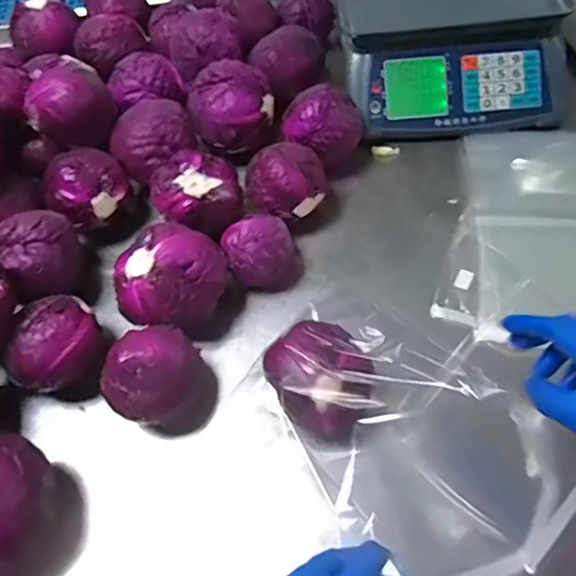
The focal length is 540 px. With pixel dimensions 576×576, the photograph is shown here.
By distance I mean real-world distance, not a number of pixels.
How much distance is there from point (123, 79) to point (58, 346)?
418mm

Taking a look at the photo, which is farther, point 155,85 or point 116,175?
point 155,85

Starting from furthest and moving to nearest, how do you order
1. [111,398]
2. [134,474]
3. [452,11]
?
1. [452,11]
2. [134,474]
3. [111,398]

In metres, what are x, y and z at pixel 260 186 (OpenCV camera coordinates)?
(-0.034, -0.132, 0.681)

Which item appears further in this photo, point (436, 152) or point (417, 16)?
point (417, 16)

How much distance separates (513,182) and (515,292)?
7.01 inches

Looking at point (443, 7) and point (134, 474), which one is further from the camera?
point (443, 7)

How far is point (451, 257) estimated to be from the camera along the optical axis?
68.4 centimetres

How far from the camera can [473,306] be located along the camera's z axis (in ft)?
2.133

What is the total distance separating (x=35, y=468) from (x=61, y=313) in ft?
0.512

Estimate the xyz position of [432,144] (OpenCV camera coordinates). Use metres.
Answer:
(0.219, -0.218, 0.791)

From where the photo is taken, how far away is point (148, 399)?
556mm

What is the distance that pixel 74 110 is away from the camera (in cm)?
69.8

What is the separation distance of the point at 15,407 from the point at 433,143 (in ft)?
2.151

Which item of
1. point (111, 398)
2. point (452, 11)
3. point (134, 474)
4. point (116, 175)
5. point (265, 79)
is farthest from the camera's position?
point (452, 11)

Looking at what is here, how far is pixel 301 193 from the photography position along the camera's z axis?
0.677 m

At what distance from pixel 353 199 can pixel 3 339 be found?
1.542 ft

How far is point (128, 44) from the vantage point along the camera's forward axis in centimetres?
84.2

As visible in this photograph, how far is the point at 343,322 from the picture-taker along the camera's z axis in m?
0.626

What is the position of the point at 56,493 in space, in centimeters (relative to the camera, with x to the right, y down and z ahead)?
(-22.6, 19.8, 55.7)

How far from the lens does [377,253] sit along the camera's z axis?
699mm

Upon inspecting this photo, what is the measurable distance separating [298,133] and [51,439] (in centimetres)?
47.7

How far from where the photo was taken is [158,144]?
2.341ft
